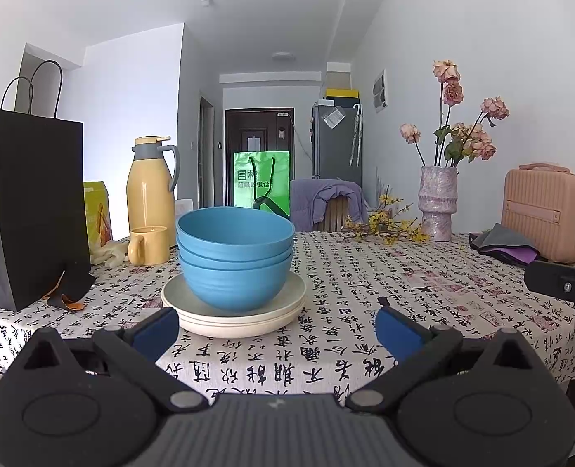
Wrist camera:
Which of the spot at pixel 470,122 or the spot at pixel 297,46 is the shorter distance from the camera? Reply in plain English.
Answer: The nearer to the camera, of the spot at pixel 470,122 and the spot at pixel 297,46, is the spot at pixel 470,122.
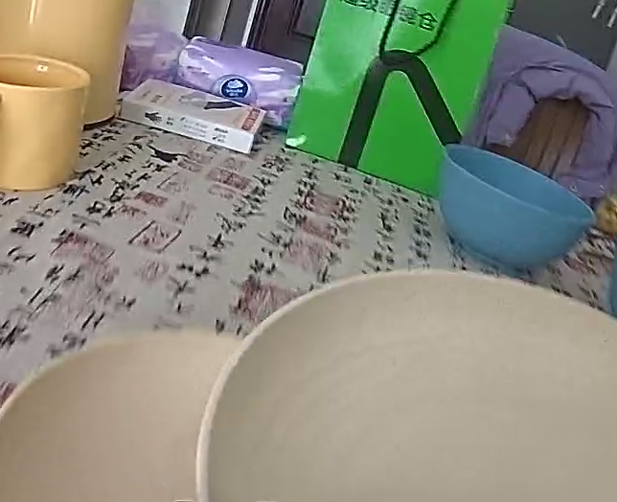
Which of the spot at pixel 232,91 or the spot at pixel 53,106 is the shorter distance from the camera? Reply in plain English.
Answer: The nearer to the camera, of the spot at pixel 232,91 and the spot at pixel 53,106, is the spot at pixel 53,106.
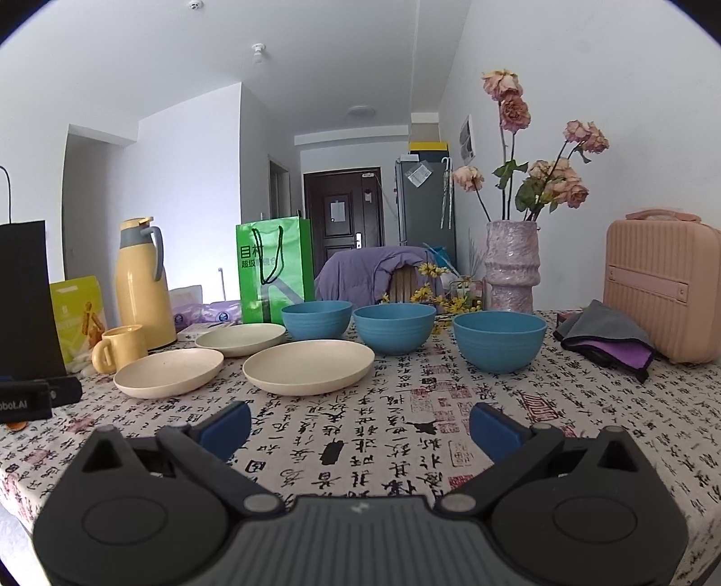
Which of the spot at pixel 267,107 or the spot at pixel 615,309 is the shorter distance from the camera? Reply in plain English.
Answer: The nearer to the camera, of the spot at pixel 267,107 and the spot at pixel 615,309, is the spot at pixel 615,309.
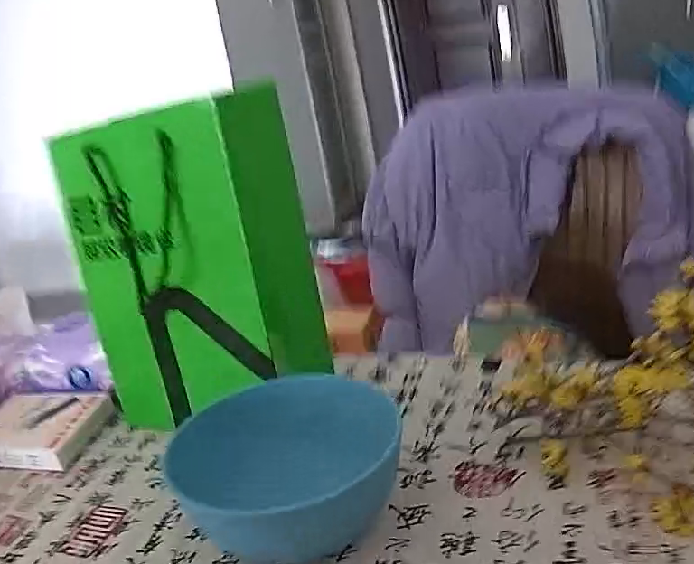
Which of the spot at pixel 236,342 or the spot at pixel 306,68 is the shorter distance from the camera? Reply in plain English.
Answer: The nearer to the camera, of the spot at pixel 236,342 and the spot at pixel 306,68, is the spot at pixel 236,342.
